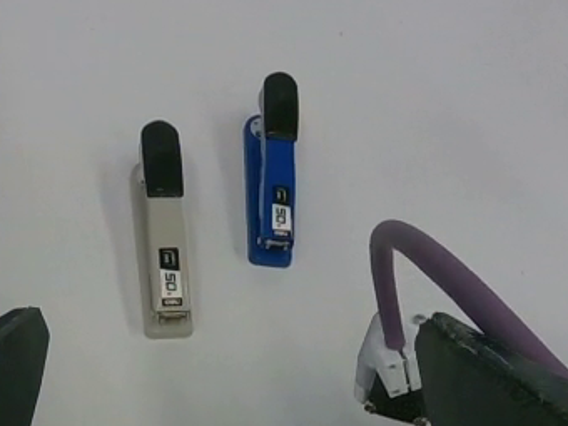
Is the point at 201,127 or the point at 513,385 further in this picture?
the point at 201,127

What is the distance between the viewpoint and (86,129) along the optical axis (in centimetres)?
52.5

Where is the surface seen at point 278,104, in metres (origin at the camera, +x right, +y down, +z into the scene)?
(-0.005, -0.083, 0.505)

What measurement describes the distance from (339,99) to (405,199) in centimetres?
12.2

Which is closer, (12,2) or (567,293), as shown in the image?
(567,293)

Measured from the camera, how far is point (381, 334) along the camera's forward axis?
273 millimetres

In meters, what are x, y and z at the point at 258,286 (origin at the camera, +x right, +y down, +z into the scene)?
(-0.019, 0.054, 0.474)

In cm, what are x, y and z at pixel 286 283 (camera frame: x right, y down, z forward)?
(0.1, 5.2, 48.2)

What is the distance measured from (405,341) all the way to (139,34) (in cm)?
44.9

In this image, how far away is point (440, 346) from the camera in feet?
0.45

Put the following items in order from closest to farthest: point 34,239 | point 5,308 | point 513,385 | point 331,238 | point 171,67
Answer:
1. point 513,385
2. point 5,308
3. point 34,239
4. point 331,238
5. point 171,67

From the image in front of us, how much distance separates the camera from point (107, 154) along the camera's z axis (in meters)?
0.51

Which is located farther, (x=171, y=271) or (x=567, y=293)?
(x=567, y=293)

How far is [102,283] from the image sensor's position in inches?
17.46

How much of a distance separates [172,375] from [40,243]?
0.14 metres

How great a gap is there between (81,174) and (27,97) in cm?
9.4

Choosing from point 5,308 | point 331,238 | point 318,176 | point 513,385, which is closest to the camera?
point 513,385

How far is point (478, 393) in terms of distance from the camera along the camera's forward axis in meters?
0.12

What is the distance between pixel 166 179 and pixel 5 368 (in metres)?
0.33

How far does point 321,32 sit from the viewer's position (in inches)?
26.69

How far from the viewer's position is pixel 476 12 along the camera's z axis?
2.524 ft

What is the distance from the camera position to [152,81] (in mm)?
577

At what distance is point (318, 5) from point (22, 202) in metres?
0.39
